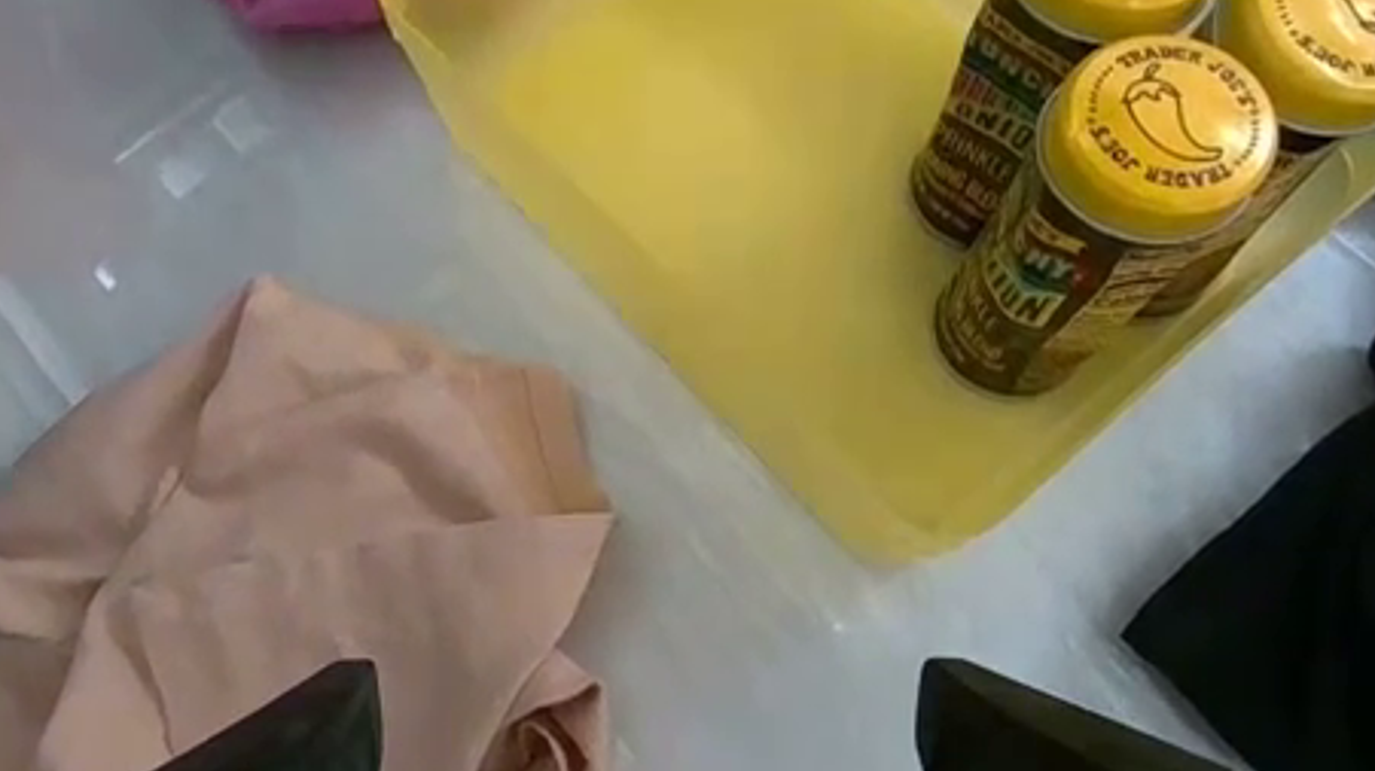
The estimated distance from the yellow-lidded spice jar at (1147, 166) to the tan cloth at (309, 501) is 23.5 cm.
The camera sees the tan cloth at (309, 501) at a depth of 30.3 cm.
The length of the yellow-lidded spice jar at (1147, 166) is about 11.1 cm.
